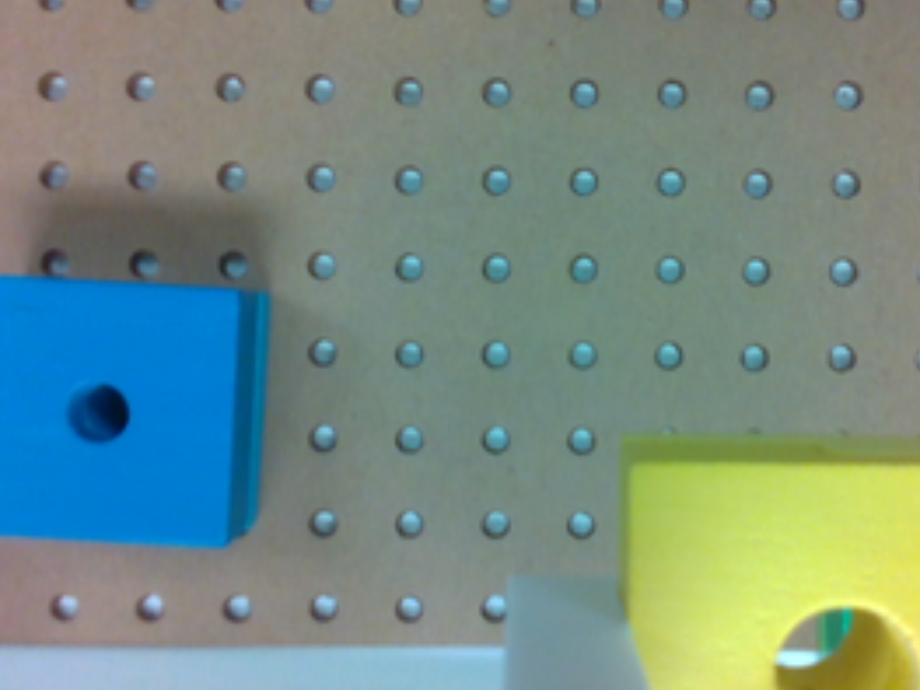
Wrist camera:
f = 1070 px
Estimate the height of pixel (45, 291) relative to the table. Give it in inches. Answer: 1 in.
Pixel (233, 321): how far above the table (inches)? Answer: 1 in.
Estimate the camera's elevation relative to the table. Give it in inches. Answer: 12 in.
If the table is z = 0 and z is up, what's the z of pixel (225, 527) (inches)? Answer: 1 in.
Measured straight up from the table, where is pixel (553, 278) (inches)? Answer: 0 in.
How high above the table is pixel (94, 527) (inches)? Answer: 1 in.
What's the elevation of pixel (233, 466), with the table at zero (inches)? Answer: 1 in.
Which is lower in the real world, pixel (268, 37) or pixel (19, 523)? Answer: Pixel (268, 37).
